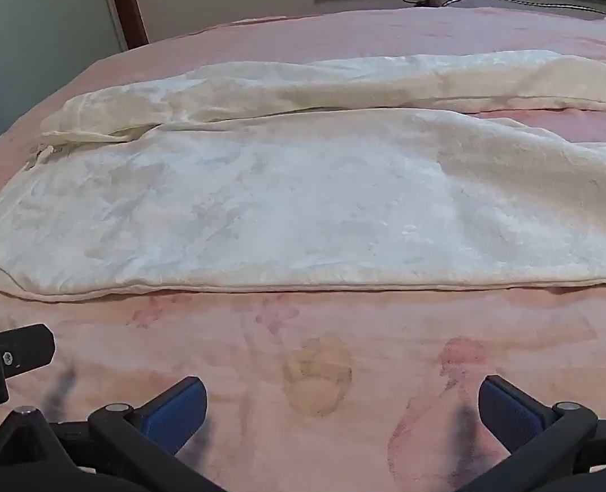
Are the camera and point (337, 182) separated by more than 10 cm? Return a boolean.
True

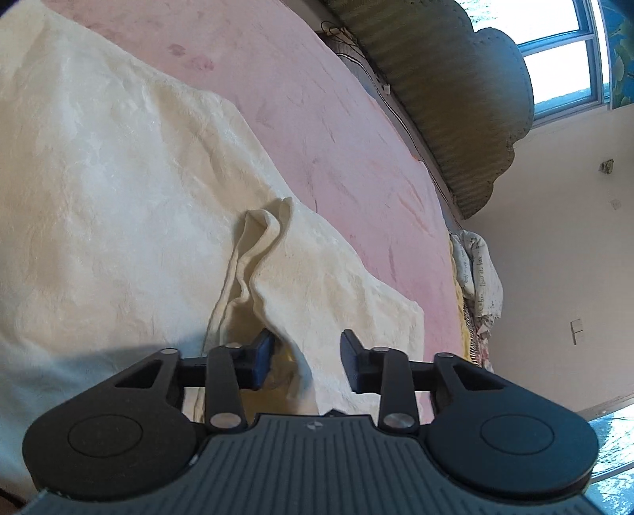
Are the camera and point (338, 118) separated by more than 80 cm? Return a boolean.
False

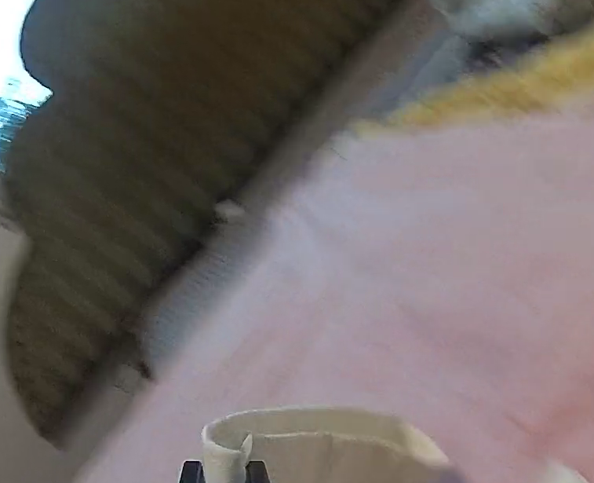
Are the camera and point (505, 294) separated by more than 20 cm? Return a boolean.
True

